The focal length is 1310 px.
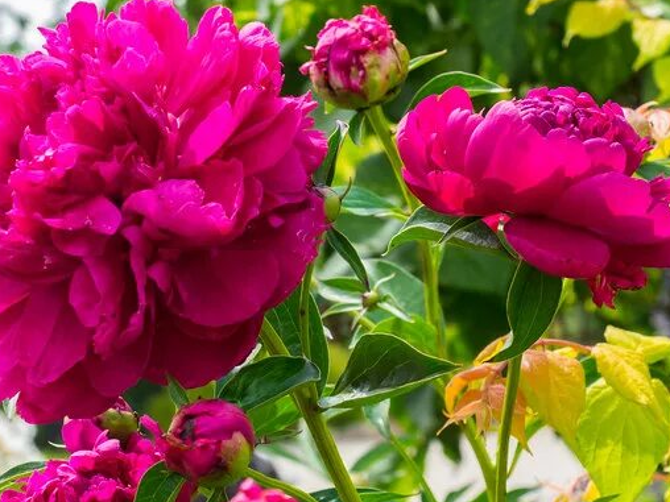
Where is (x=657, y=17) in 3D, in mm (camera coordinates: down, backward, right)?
(-206, -1210, 284)

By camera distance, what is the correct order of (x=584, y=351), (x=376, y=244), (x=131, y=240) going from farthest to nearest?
(x=376, y=244) → (x=584, y=351) → (x=131, y=240)

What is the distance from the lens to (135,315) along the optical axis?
0.42 m

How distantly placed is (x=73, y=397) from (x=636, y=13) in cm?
81

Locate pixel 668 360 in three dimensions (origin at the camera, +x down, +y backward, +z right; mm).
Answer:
(125, -1520, 377)

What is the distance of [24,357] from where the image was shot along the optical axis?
43cm

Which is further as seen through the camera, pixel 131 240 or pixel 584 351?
pixel 584 351

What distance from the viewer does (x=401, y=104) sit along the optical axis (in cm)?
156

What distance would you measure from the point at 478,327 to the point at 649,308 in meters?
0.46

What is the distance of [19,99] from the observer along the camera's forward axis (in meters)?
0.45

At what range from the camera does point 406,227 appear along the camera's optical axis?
50 cm

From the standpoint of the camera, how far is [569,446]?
66 centimetres

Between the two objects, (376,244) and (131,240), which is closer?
(131,240)

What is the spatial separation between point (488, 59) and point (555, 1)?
0.10 meters

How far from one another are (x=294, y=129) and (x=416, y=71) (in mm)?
1078

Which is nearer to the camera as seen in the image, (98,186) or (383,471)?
(98,186)

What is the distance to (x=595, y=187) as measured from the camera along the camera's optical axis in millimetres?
464

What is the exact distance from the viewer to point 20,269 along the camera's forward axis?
1.41 feet

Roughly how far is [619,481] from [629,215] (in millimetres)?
218

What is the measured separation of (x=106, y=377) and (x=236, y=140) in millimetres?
90

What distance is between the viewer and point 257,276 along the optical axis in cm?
43

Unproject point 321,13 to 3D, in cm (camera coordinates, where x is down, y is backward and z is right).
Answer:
(-26, -148, -2)

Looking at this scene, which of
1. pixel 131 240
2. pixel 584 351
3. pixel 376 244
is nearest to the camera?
pixel 131 240
